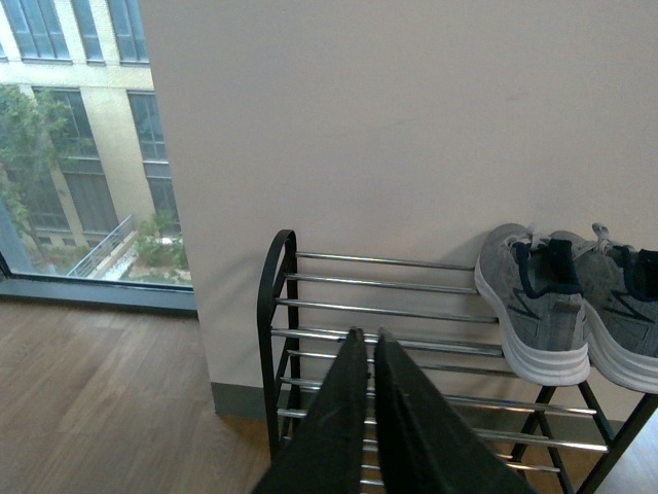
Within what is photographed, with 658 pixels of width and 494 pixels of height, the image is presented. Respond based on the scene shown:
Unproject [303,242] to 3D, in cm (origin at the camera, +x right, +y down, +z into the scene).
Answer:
(-3.7, -1.5, 63.3)

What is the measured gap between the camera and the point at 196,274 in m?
0.694

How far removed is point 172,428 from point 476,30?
0.949 meters

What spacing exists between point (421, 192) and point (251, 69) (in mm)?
275

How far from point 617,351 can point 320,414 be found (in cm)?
46.0

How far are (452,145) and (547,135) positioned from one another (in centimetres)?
11.8

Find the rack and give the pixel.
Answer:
[276,341]

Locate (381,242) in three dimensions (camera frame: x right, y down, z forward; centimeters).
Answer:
(8.0, -1.5, 61.5)

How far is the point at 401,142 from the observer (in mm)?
541

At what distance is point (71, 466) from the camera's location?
0.840 m

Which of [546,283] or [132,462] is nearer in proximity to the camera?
[546,283]

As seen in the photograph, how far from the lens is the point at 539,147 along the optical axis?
52.8cm

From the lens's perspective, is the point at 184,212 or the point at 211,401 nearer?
the point at 184,212

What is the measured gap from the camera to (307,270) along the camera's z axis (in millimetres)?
648

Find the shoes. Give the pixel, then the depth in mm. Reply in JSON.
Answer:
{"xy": [535, 298], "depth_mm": 392}

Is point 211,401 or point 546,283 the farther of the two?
point 211,401

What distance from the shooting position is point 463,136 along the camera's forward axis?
0.529 meters

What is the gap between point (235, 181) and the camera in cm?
59.6

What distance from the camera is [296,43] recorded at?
49.2 cm
